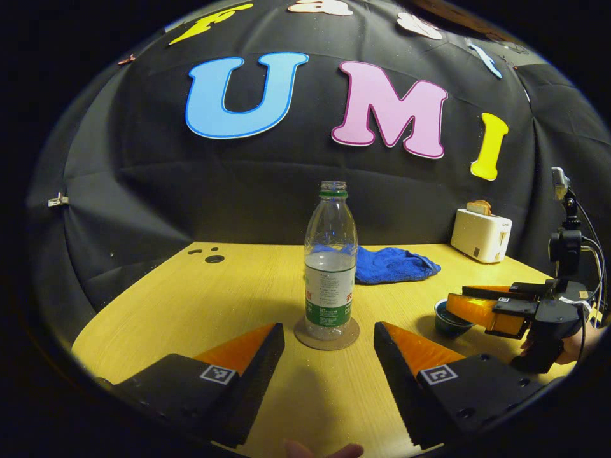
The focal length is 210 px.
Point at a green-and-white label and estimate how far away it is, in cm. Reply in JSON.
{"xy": [328, 291], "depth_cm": 22.1}
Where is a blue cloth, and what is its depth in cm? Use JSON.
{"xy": [387, 266], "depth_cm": 47.6}
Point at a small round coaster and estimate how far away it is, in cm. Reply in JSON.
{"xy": [342, 342], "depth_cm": 24.5}
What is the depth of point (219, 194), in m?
0.501
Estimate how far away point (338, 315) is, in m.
0.235
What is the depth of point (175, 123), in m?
0.365
